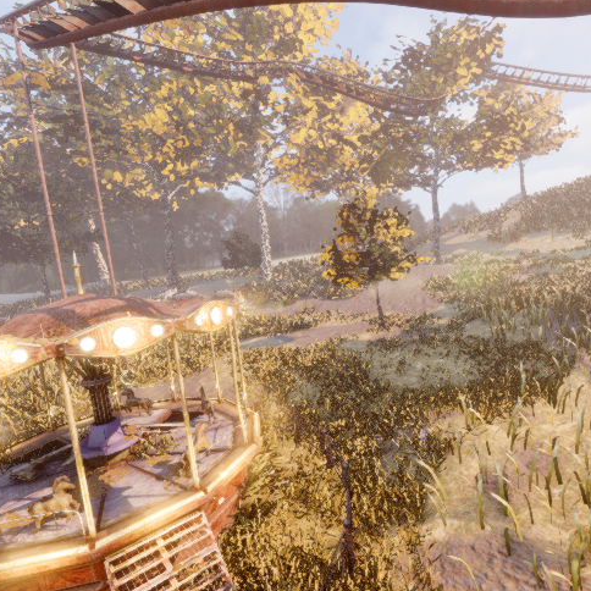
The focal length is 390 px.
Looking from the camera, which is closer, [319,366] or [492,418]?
[492,418]

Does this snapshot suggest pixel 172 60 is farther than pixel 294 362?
Yes

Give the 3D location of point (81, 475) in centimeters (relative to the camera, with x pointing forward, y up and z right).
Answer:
(700, -313, -369)

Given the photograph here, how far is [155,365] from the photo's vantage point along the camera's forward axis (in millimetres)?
20200

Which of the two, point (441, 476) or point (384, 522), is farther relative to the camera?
point (441, 476)

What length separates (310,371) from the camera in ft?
56.0

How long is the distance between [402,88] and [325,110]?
1453 centimetres

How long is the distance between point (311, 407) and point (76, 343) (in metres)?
9.93

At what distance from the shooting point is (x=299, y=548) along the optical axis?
8018 mm

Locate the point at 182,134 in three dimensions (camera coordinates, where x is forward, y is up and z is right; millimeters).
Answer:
(39022, 15598, -10851)

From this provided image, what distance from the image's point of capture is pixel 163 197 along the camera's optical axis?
50186 mm

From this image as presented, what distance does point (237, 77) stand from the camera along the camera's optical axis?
117 ft

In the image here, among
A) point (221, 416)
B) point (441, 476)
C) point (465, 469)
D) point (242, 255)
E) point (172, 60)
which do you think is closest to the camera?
point (465, 469)

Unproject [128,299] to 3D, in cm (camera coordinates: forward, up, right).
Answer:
(998, -12, -410)

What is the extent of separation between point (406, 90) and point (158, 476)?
33.6 m

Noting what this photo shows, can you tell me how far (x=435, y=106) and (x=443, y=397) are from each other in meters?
27.0

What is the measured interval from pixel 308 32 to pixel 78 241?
35.3 meters

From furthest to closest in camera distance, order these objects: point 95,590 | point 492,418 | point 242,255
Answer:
point 242,255 > point 492,418 > point 95,590

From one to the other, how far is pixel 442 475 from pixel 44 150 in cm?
6297

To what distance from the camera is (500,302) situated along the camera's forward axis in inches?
792

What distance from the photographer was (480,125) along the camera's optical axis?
3381 cm

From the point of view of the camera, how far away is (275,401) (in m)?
15.5

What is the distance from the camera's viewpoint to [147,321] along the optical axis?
736 centimetres
